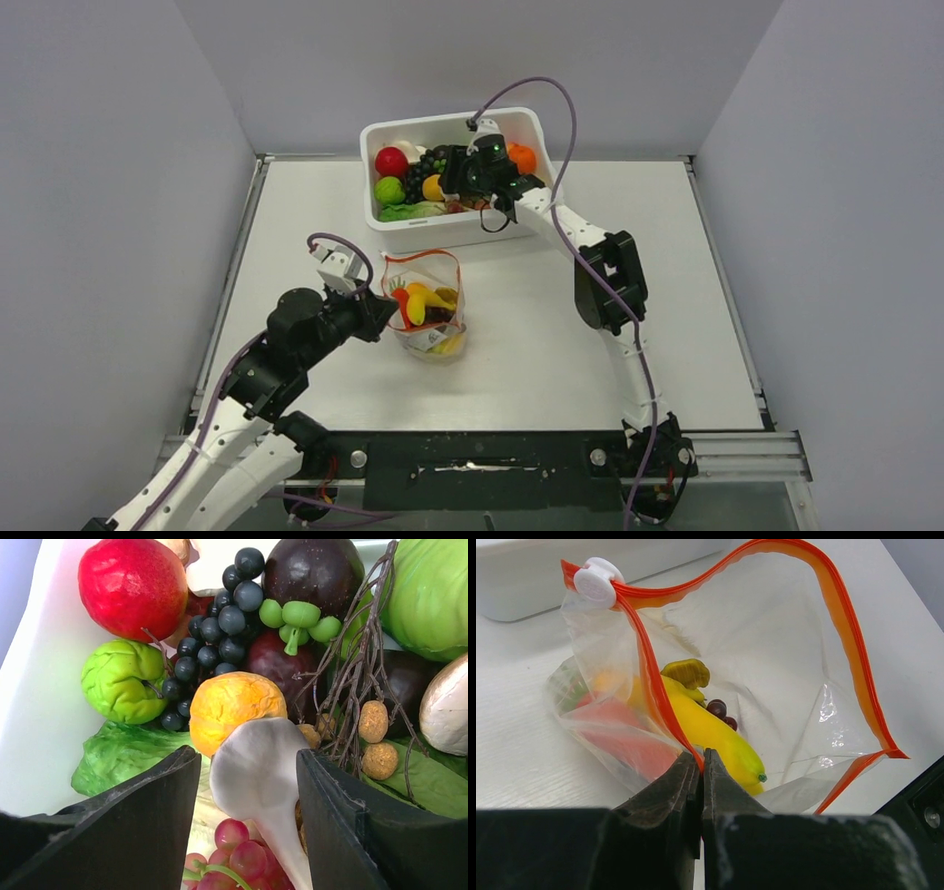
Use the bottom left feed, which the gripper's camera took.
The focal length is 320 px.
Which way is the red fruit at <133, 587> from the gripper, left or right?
I'd say left.
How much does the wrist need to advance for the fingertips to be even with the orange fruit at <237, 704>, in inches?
The orange fruit at <237, 704> is 1.2 in ahead.
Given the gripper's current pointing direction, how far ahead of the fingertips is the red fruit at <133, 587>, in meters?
The red fruit at <133, 587>: 0.108 m.
